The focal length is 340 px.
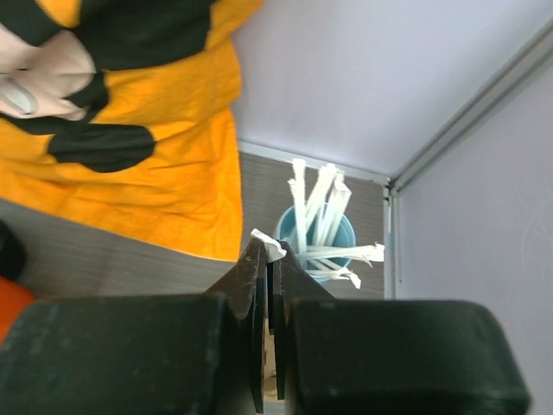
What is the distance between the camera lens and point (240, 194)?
0.572 meters

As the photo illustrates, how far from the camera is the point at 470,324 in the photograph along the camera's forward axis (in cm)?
3.3

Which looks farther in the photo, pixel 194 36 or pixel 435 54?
pixel 435 54

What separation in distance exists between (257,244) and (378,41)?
1.383 feet

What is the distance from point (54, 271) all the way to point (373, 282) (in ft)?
1.690

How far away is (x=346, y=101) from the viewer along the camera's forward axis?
0.555 m

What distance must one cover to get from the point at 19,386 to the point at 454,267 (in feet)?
1.816

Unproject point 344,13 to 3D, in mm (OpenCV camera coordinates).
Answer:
(84, -245, 425)

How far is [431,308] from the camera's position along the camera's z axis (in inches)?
1.33

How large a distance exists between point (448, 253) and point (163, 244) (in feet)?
1.470

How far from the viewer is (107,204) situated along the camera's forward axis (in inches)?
21.44

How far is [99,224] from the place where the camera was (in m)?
0.536

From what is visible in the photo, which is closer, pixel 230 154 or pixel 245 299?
pixel 245 299

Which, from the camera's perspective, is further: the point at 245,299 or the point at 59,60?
the point at 59,60

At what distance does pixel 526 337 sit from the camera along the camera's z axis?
1.185ft

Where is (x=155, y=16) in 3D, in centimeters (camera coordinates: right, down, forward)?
(-10.6, -16.4, 29.0)

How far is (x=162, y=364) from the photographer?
30 millimetres

